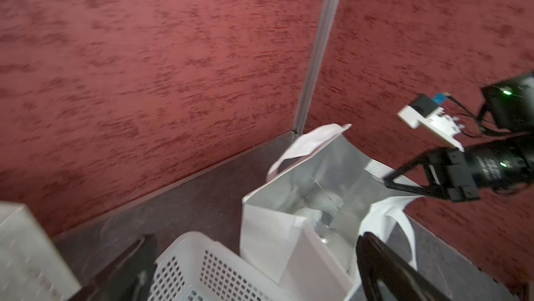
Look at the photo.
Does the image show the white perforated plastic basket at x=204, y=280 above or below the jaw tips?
below
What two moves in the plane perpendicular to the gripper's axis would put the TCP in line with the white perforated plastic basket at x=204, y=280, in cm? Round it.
10 centimeters to the left / 34 centimeters down
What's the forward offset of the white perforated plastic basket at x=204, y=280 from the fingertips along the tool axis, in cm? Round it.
17 centimeters
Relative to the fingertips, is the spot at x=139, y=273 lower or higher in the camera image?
lower
